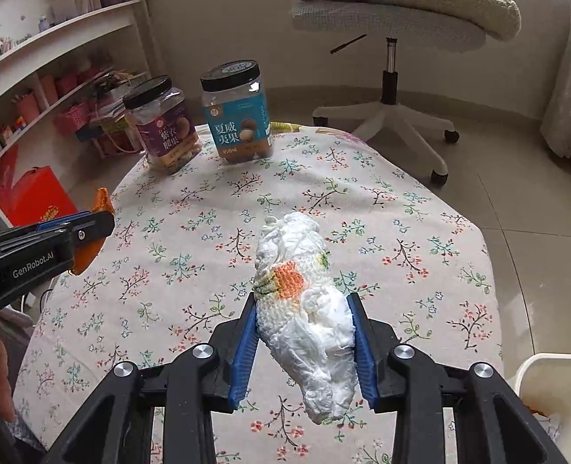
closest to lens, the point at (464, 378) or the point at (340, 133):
The point at (464, 378)
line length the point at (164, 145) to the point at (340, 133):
32.2 cm
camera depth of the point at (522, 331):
40.3 cm
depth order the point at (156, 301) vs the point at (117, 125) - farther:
The point at (117, 125)
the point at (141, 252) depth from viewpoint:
34.8 cm
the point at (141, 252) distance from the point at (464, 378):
38.8 cm
